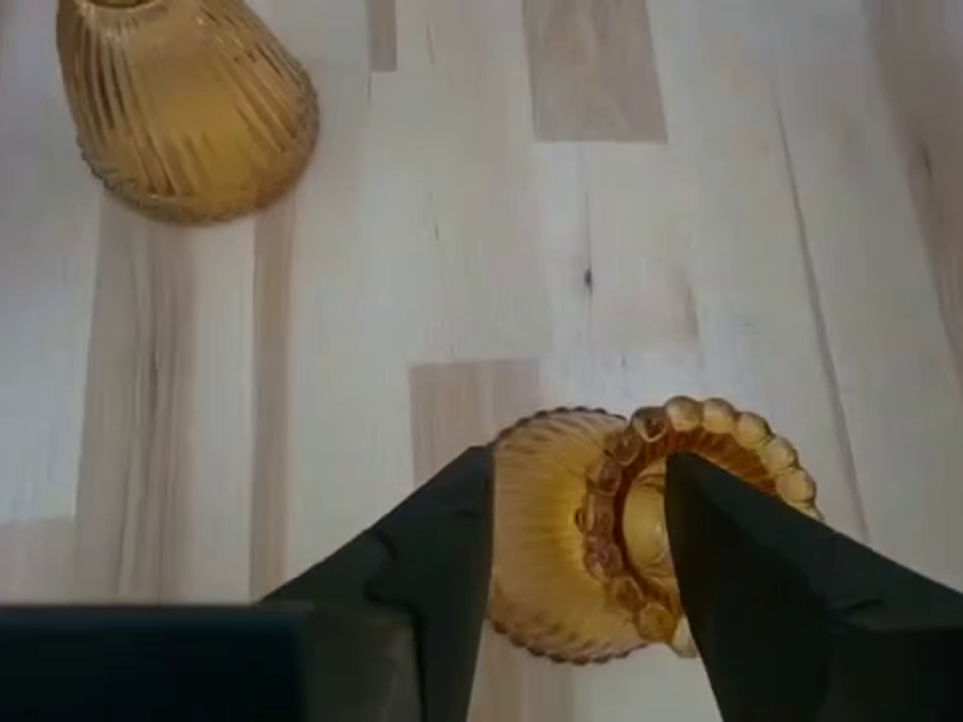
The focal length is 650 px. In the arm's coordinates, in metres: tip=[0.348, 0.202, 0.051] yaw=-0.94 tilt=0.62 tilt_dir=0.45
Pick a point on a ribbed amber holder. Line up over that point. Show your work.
Ribbed amber holder: at (187, 87)
Going straight down, the gripper lands at: (533, 494)
Offset right in the picture: about -0.087 m
Offset up in the picture: about 0.092 m
Picture right, in the arm's axes = (cos(yaw), sin(yaw)) = (cos(-0.94), sin(-0.94)) = (0.590, -0.808)
Picture up, in the arm's axes = (-sin(yaw), cos(yaw)) = (0.808, 0.590)
Move = offset right * picture right + offset up * picture up = -0.087 * (0.590, -0.808) + 0.092 * (0.808, 0.590) = (0.023, 0.125) m
Target = tip + move = (0.348, 0.202) + (0.023, 0.125) = (0.371, 0.327) m
Length of the move = sqrt(0.023^2 + 0.125^2) = 0.127 m
Lined up to begin with (within 0.02 m)? 0.127 >= 0.02, so no
